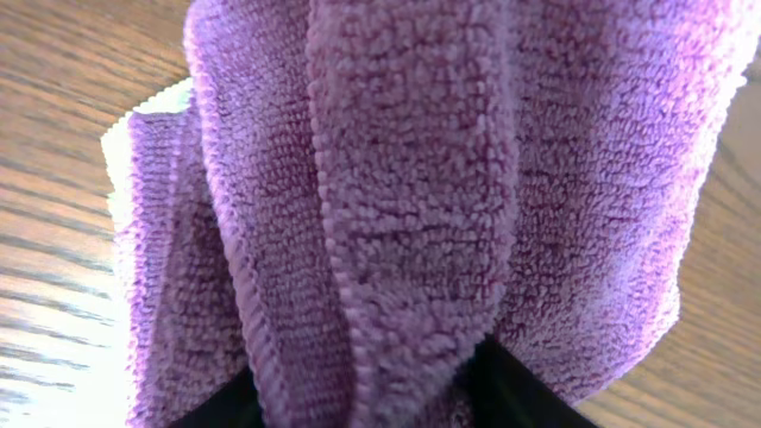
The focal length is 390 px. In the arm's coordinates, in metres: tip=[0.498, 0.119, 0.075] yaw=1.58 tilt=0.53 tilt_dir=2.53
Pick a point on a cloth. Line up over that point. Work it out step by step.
Cloth: pixel (413, 188)
Where the gripper would land: (379, 351)
Error right in the picture ≈ -0.003 m
Error up in the picture ≈ 0.039 m
Picture right, in the arm's axes = (cos(yaw), sin(yaw)) = (cos(1.58), sin(1.58)) = (-0.009, 1.000)
Picture up, in the arm's axes = (-sin(yaw), cos(yaw)) = (-1.000, -0.009)
Move = error right · picture right + error up · picture up = -0.003 · (-0.009, 1.000) + 0.039 · (-1.000, -0.009) = (-0.039, -0.003) m
Goal = tip + move = (0.498, 0.119) + (-0.039, -0.003) = (0.459, 0.116) m
Length of the move = √((-0.039)² + (-0.003)²) = 0.039 m
Lined up before the move (within 0.02 m)? 0.039 ≥ 0.02, so no
